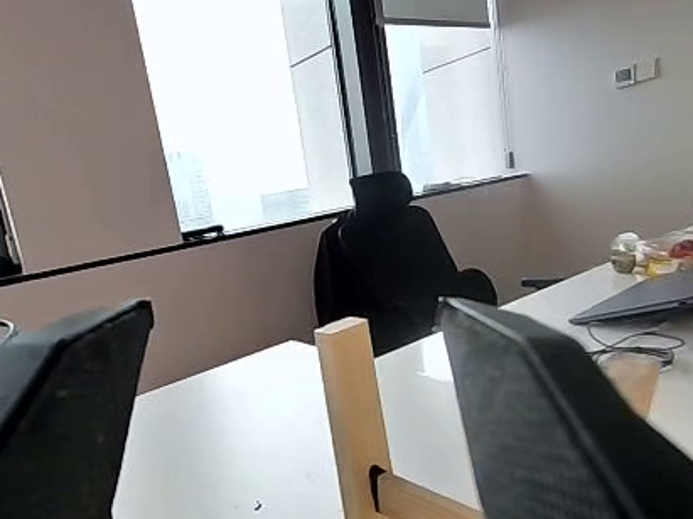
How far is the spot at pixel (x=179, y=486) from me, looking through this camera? 58.9 cm
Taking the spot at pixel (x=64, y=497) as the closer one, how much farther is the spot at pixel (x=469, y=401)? 2.5 cm
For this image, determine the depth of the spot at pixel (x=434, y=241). 177.5 cm
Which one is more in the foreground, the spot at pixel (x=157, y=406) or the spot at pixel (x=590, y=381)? the spot at pixel (x=590, y=381)
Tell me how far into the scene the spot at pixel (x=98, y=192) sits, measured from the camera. 144.5 cm
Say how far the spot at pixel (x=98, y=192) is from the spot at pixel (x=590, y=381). 158.0 cm
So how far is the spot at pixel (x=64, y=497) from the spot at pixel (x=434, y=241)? 174.3 cm
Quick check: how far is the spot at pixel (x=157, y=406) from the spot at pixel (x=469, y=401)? 84.6 cm
